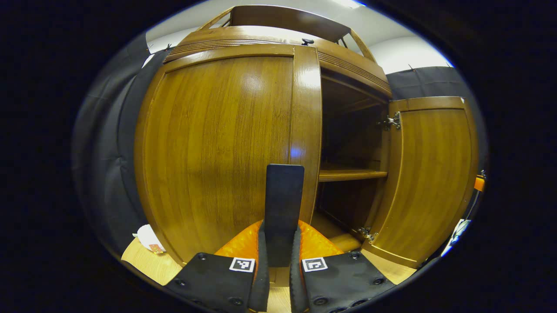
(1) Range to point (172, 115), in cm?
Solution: ~17.2 cm
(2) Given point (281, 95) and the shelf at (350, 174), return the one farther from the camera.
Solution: the shelf at (350, 174)
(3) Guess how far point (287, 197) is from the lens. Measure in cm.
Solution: ~11.3 cm
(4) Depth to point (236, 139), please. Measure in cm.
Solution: ~18.5 cm
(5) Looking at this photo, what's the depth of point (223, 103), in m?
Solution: ~0.179 m
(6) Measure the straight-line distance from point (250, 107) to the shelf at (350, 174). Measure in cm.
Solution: ~26.0 cm
